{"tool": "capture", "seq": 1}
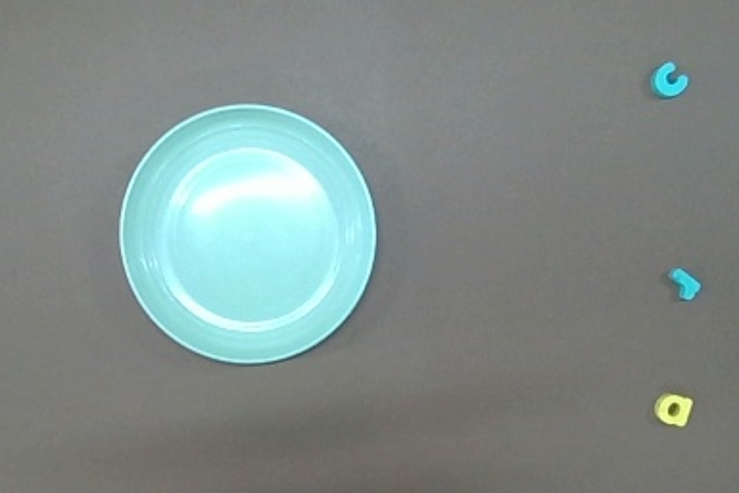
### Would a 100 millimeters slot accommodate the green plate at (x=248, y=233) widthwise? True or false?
False

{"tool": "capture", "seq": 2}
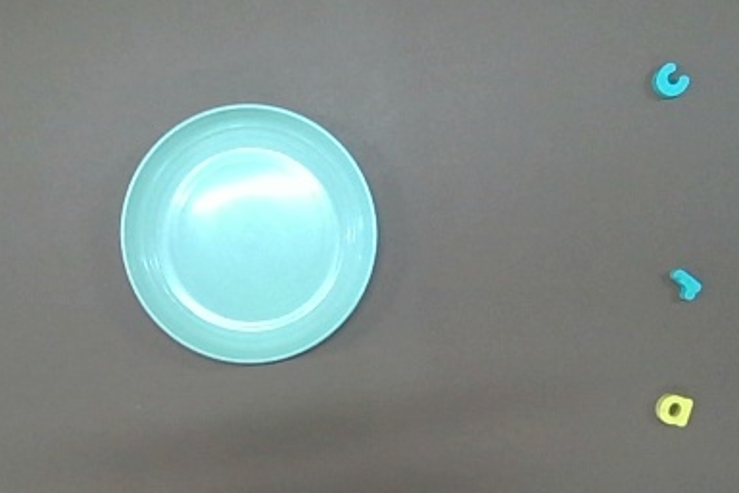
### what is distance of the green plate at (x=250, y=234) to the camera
The depth is 585 millimeters.

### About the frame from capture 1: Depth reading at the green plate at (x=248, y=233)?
The depth is 585 millimeters.

